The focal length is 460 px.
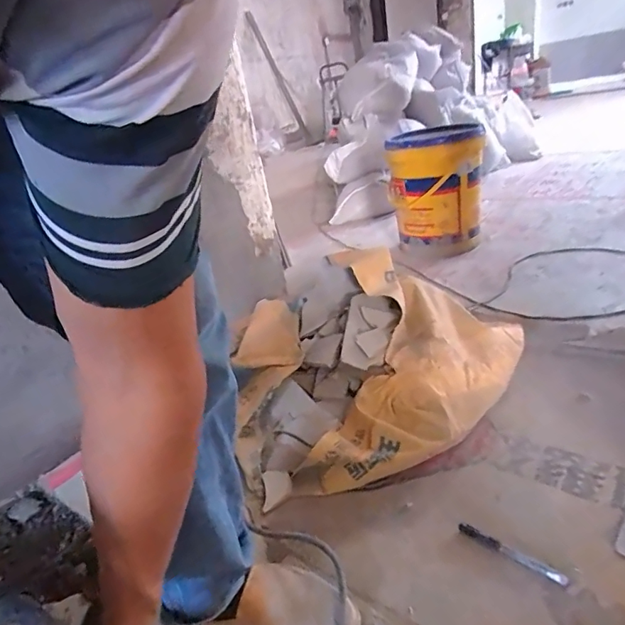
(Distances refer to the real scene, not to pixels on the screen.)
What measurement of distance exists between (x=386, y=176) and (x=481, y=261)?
666mm

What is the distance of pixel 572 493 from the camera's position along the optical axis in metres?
0.62

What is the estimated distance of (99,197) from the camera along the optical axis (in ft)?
0.69

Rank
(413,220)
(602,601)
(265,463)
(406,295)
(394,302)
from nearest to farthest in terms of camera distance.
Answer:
(602,601) < (265,463) < (394,302) < (406,295) < (413,220)

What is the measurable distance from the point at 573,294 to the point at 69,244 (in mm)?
1328

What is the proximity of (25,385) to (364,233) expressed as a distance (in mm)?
1461

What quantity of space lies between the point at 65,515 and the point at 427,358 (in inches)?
26.06

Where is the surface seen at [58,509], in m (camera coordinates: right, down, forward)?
(-0.434, 0.337, 0.781)

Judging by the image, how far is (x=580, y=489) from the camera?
2.031ft

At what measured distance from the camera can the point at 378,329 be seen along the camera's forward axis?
81.4cm

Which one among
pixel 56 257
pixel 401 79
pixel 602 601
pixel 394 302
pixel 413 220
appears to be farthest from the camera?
pixel 401 79

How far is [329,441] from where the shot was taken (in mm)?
667

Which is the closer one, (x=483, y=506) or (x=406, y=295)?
(x=483, y=506)

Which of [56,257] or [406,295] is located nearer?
[56,257]

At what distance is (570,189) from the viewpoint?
2333mm

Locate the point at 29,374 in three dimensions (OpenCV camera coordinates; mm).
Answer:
(-494, 108, 797)

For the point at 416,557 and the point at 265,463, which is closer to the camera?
the point at 416,557

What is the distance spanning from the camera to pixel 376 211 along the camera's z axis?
2.09 meters

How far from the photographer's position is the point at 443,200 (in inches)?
57.33

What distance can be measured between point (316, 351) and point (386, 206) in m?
1.29

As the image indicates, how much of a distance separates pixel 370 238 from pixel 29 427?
144.6 cm

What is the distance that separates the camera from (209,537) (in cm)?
45.1

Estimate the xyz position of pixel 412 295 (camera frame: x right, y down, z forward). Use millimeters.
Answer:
(202, -34, 919)
